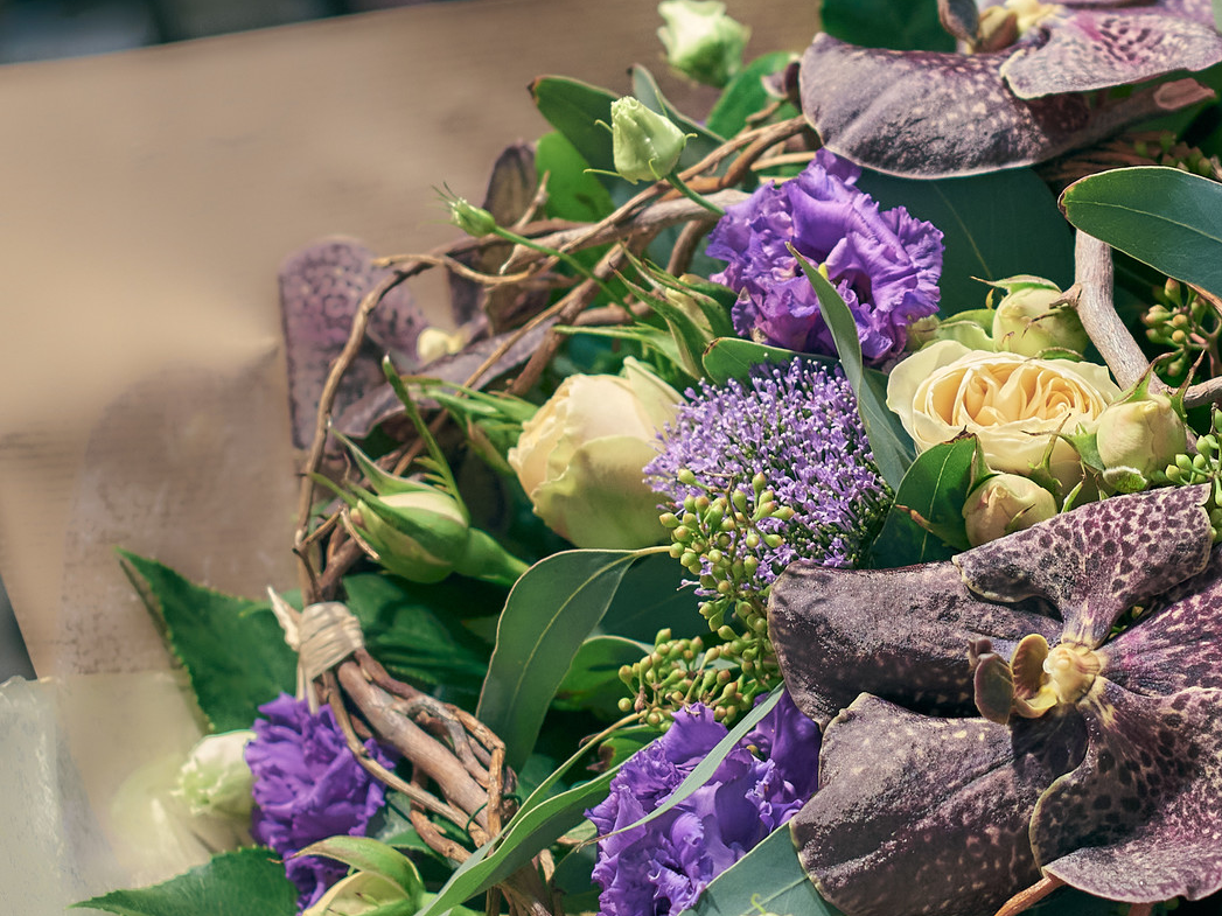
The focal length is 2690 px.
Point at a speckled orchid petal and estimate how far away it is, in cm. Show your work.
Location: (942, 111)
Endpoints: (803, 95), (1150, 113)
Size in the image = sqrt((1150 - 803)**2 + (113 - 95)**2) = 347 px
Actual size ~ 6.0 cm
Distance = focal length * actual size / size in the image = 2690 * 6.0 / 347 = 46.5 cm
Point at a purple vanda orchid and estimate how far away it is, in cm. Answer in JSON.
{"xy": [1072, 704], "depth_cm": 40.4}
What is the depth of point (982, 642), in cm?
41.0
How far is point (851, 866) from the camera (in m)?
0.403
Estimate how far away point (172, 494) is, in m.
0.542
